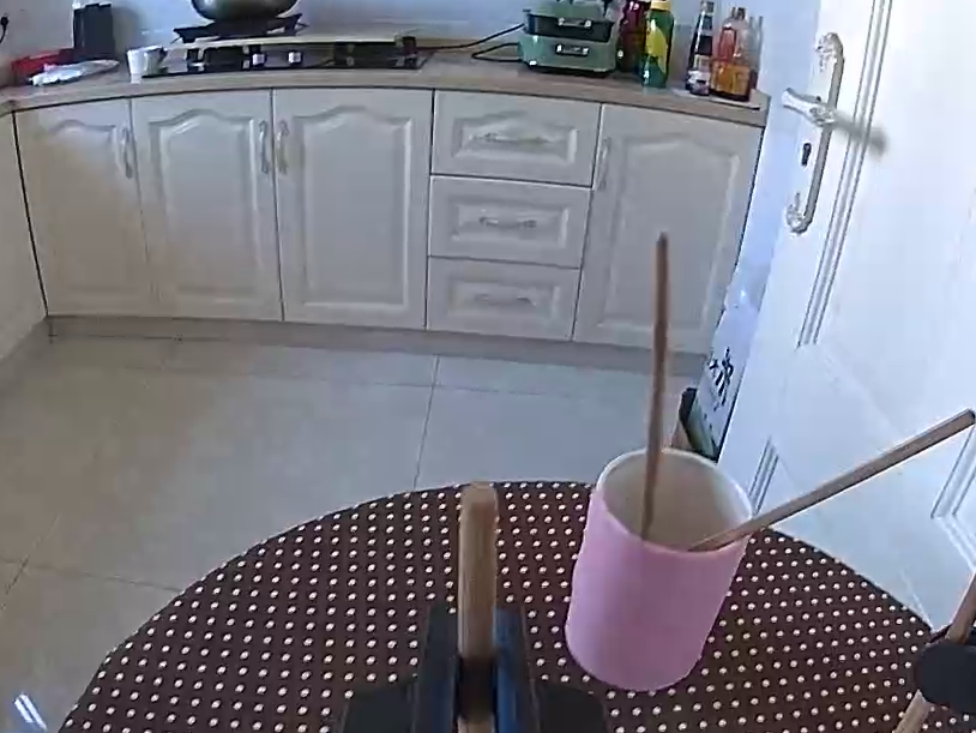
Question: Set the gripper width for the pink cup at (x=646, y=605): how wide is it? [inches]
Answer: About 3.0 in across.

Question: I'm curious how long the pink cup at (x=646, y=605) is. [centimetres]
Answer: 13.0 cm, roughly.

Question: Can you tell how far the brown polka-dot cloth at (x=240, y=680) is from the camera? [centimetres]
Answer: The depth is 37.2 cm.

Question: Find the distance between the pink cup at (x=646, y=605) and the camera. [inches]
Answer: I'd say 13.5 in.

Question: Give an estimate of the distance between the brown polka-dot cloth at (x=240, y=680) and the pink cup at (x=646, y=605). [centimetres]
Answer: Best guess: 21.6 cm.

